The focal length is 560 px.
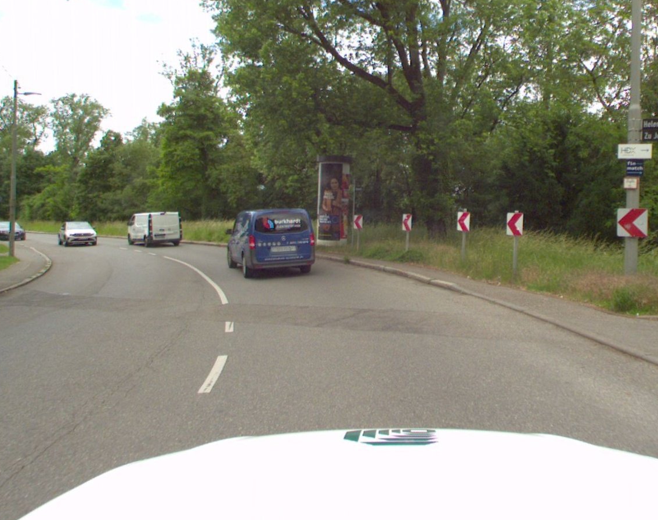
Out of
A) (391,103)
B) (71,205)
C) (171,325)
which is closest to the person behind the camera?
(171,325)

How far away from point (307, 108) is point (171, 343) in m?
14.6

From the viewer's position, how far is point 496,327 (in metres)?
7.62

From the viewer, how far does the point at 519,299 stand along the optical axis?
31.4 ft

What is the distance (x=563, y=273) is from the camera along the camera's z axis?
10.7 metres

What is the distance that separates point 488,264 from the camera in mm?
13527

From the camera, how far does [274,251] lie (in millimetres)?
14968

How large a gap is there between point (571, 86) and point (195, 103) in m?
36.4

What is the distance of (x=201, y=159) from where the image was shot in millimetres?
48374

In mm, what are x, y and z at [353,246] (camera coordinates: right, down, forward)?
(1046, -547, 22427)

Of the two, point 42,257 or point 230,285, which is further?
point 42,257

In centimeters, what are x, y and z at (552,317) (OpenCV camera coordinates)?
(323, 82, 790)

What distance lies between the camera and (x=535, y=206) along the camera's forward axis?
18.8m

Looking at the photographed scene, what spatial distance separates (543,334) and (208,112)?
4330 cm

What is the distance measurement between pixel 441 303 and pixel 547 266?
3.42 m

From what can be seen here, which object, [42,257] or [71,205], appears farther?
[71,205]

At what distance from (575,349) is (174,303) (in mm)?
8196

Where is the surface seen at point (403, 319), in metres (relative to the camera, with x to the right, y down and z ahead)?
(1.16, 0.88, 8.55)

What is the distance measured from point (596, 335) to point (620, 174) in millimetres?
13857

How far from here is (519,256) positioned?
1255 centimetres

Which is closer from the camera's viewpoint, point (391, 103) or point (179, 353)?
point (179, 353)

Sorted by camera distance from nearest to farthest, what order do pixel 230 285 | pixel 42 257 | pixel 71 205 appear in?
pixel 230 285 → pixel 42 257 → pixel 71 205

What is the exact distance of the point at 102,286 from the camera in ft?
52.4
